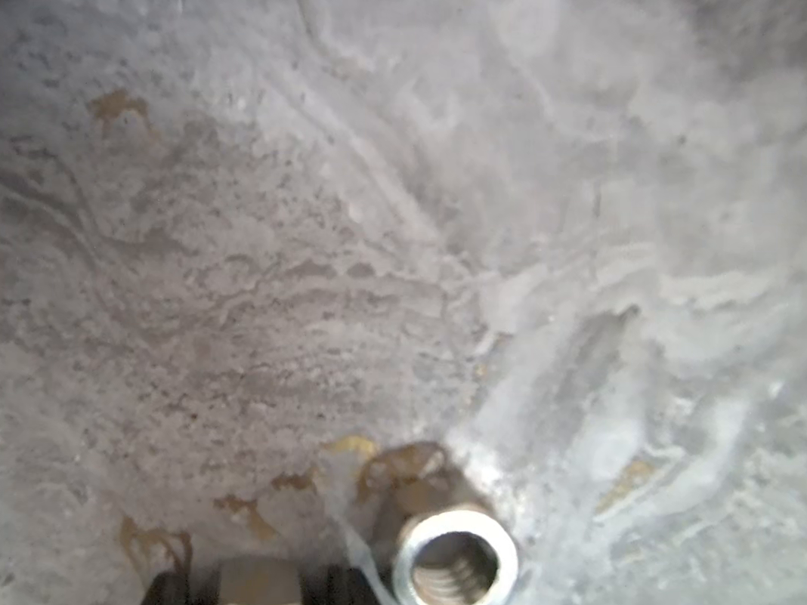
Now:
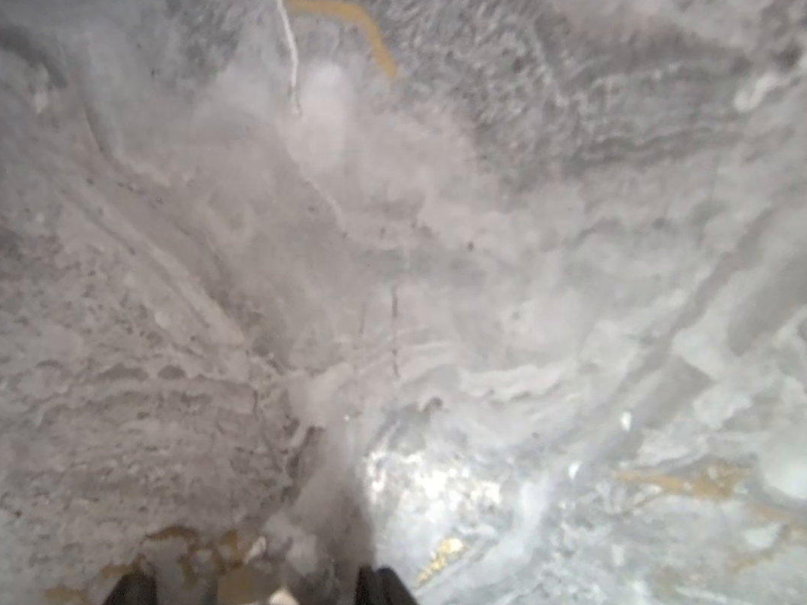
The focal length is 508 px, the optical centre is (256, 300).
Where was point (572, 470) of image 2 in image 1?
[774, 389]
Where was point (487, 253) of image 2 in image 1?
[699, 147]
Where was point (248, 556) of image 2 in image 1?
[423, 471]
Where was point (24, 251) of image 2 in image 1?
[223, 138]
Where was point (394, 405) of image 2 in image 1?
[588, 312]
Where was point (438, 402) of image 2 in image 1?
[636, 309]
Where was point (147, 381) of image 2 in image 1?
[335, 279]
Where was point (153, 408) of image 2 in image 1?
[339, 309]
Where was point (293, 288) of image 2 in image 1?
[492, 182]
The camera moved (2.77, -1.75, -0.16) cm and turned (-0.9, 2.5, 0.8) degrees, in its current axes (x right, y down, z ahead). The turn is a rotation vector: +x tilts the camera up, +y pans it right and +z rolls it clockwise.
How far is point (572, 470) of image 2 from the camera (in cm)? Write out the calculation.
Same point in image 1: (774, 389)
Lens distortion: small, but non-square pixels can throw off triangulation
Estimated depth ≈ 9.3 cm
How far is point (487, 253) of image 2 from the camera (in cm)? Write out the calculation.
Same point in image 1: (699, 147)
Lens distortion: small, but non-square pixels can throw off triangulation
Estimated depth ≈ 8.4 cm
